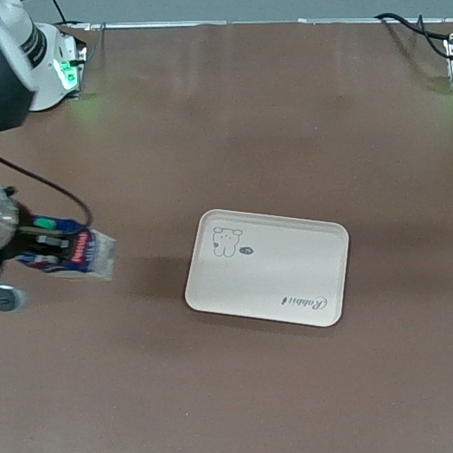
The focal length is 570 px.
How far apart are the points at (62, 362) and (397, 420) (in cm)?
63.3
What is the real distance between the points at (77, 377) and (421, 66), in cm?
100.7
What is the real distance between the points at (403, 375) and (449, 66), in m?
0.731
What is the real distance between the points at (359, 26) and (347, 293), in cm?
67.6
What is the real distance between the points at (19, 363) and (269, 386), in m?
0.479
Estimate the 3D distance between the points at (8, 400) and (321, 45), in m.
1.014
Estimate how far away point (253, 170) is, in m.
1.222
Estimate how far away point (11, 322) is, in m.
1.110
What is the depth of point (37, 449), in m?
1.028
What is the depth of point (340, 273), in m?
1.126
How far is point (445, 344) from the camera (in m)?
1.078
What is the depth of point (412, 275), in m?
1.128
